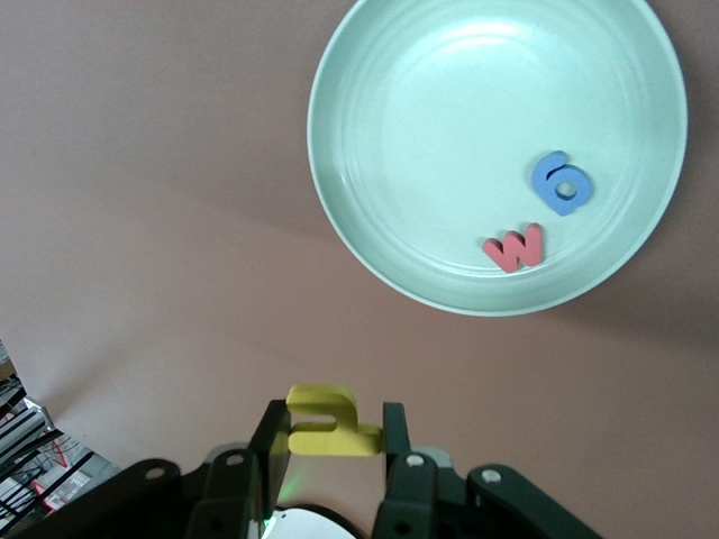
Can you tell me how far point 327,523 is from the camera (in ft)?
1.724

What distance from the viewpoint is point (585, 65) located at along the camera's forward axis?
21.2 cm

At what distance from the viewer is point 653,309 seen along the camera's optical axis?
0.258 m

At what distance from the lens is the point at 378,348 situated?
369 millimetres

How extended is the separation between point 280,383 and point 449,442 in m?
0.180

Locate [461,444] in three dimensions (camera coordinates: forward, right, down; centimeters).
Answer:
(38.3, 8.7, 15.0)

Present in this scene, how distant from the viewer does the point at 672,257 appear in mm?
241

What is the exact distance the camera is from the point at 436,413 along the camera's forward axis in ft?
1.237

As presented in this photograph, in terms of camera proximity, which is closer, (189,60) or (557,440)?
(189,60)

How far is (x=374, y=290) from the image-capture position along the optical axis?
34.2 centimetres

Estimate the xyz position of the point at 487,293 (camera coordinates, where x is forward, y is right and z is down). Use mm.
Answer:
(281, 80, 12)

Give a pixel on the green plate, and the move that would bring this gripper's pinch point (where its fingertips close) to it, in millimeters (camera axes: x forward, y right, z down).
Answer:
(337,224), offset (129, -7, -96)

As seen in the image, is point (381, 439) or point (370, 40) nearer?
point (381, 439)

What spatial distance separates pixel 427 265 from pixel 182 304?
0.286 m

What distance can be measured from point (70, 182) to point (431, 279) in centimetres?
38.6

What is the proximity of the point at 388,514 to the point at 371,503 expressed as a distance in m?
0.455

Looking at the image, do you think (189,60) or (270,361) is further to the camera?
(270,361)

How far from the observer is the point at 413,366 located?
0.362 m
